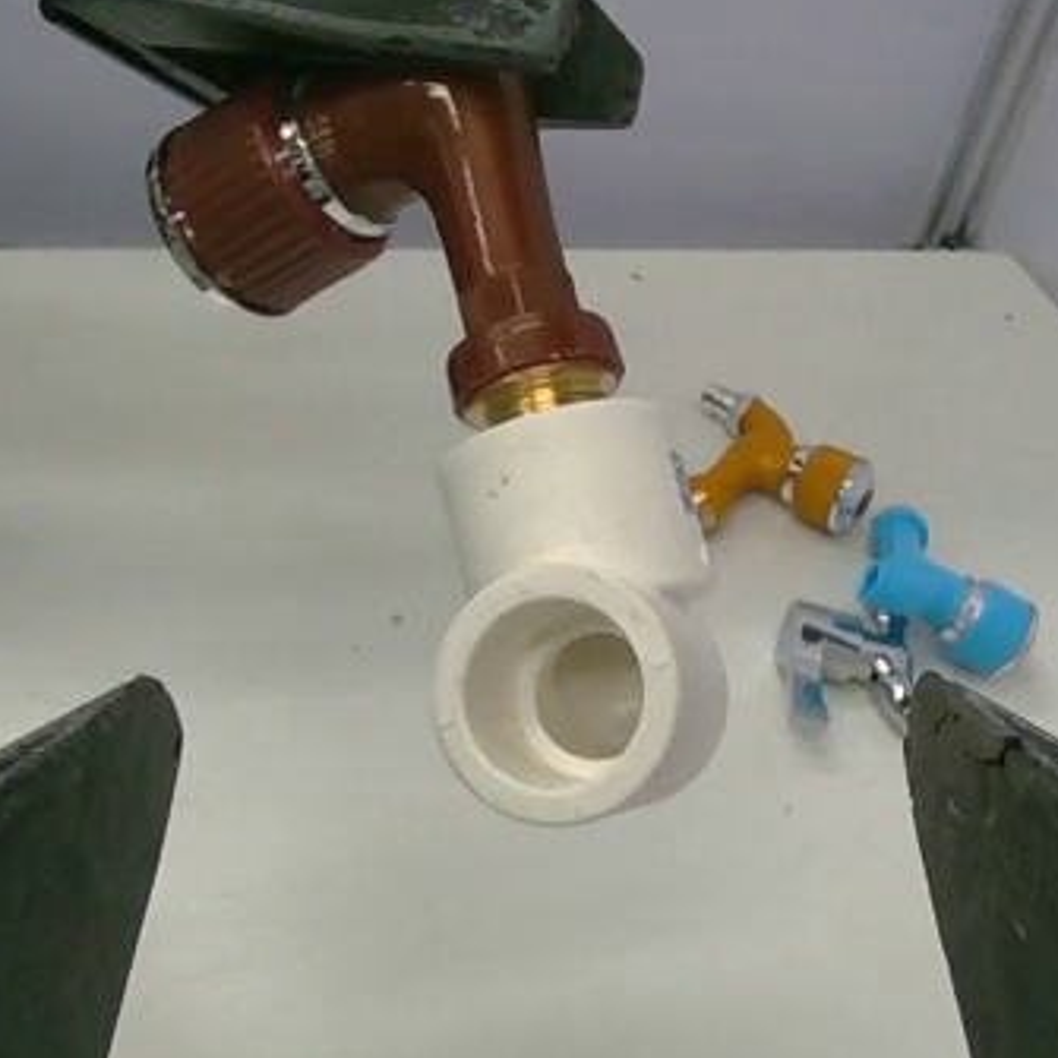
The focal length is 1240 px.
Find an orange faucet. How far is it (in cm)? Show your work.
Pixel: (822, 484)
Edges: (719, 460), (872, 481)
Size in the image = sqrt((872 - 719)^2 + (481 - 460)^2) = 154 px
Physical size: about 7.3 cm
Distance = focal length * physical size / size in the image = 1240 * 7.3 / 154 = 58.8 cm
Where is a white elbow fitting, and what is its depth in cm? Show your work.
Pixel: (579, 674)
Edges: (581, 405), (581, 819)
Size in the image = 819 - 405 = 414 px
Physical size: about 5.9 cm
Distance = focal length * physical size / size in the image = 1240 * 5.9 / 414 = 17.7 cm
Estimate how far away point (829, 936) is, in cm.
44.3
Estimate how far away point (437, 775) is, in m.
0.465
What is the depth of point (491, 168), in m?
0.197
